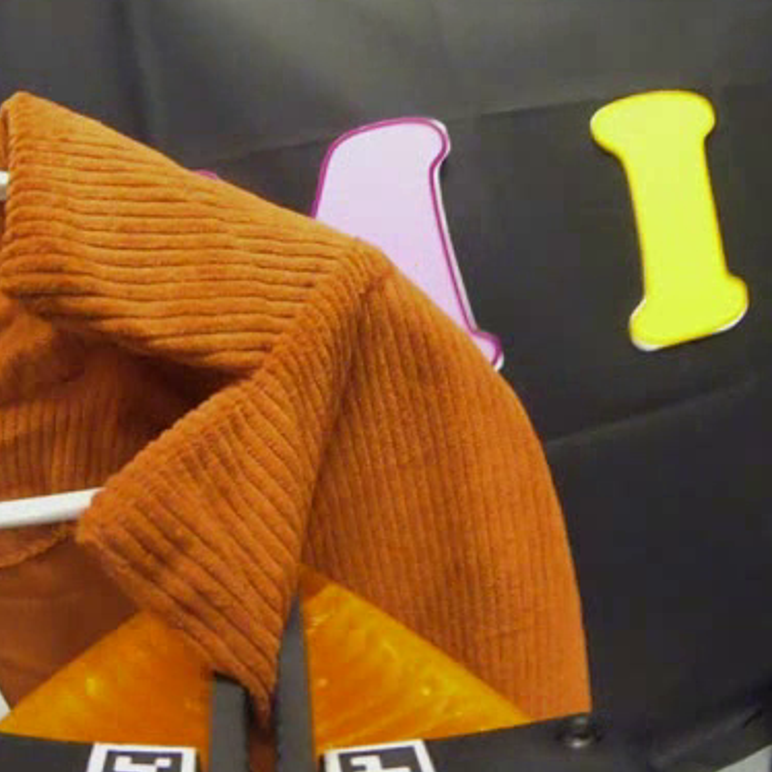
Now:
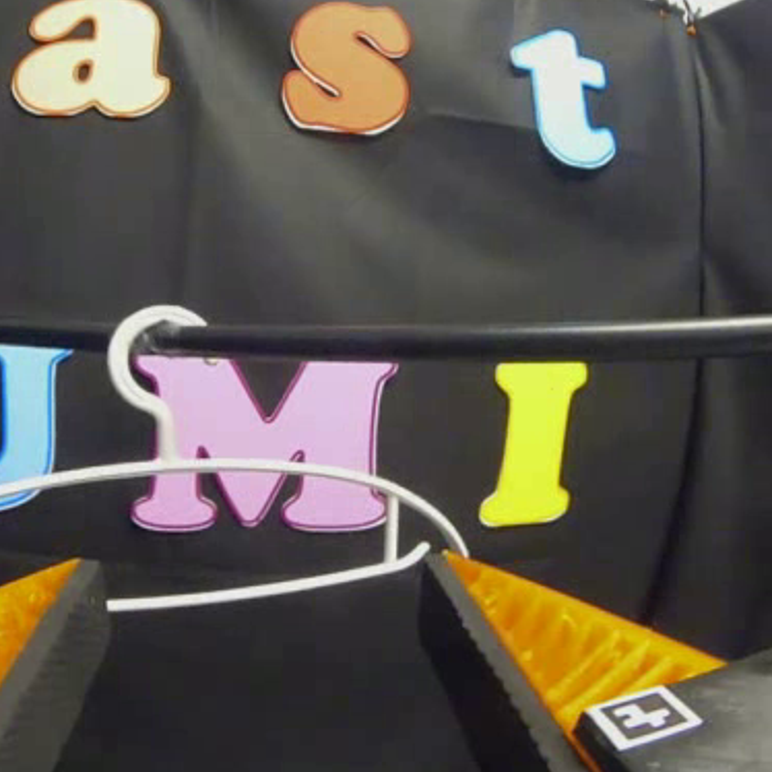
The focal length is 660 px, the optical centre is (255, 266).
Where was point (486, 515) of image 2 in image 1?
[639, 333]
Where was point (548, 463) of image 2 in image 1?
[703, 245]
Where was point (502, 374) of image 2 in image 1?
[600, 128]
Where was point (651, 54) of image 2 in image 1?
out of view
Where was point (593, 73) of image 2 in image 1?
out of view
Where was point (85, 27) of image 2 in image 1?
out of view
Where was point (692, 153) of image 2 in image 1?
out of view
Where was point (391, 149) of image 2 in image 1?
out of view
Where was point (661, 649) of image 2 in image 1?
on the gripper
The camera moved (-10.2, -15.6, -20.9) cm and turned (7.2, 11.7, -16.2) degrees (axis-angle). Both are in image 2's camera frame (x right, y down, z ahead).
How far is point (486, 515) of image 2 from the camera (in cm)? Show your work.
In image 1: (639, 333)
Lens distortion: too large to triangulate
Estimated depth ≈ 81.4 cm
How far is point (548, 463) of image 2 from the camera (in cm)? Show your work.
In image 1: (703, 245)
Lens distortion: too large to triangulate
Estimated depth ≈ 84.1 cm
